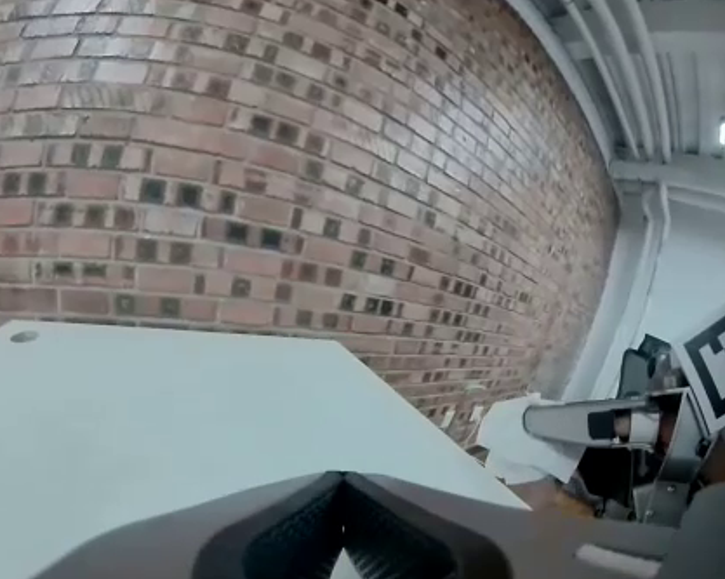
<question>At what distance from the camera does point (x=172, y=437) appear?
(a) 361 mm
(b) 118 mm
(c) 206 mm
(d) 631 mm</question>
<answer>(c) 206 mm</answer>
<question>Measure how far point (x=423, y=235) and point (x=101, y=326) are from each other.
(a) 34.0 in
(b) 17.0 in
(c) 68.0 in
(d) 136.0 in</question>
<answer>(a) 34.0 in</answer>
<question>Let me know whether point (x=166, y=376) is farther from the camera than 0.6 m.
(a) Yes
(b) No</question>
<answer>(b) No</answer>
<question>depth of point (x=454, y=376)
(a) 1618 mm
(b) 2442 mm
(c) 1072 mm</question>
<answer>(c) 1072 mm</answer>
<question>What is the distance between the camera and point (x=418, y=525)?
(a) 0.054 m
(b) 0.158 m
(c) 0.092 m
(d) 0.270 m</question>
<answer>(a) 0.054 m</answer>
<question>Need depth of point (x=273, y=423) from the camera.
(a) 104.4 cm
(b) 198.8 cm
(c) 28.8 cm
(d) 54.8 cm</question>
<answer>(c) 28.8 cm</answer>
